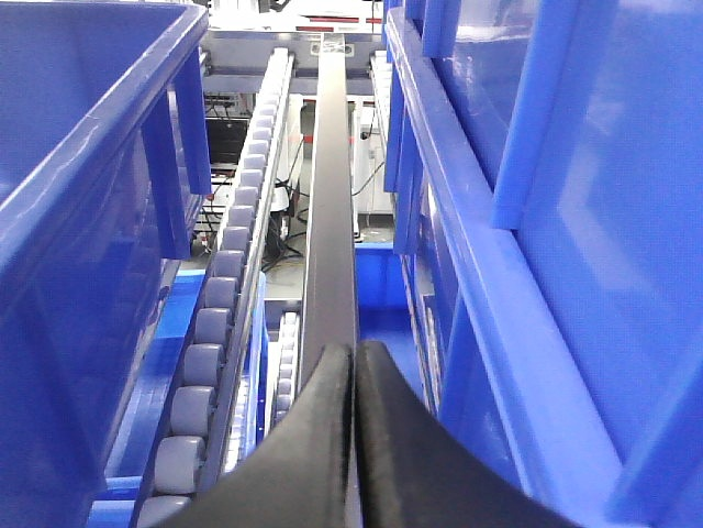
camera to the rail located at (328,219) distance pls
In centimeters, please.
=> 50.5
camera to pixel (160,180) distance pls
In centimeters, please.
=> 37.5
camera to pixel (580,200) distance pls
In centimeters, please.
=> 16.1
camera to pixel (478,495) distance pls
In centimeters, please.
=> 6.5
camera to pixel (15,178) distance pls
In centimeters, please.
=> 50.2
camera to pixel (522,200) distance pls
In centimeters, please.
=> 18.1
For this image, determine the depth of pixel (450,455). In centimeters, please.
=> 7.5
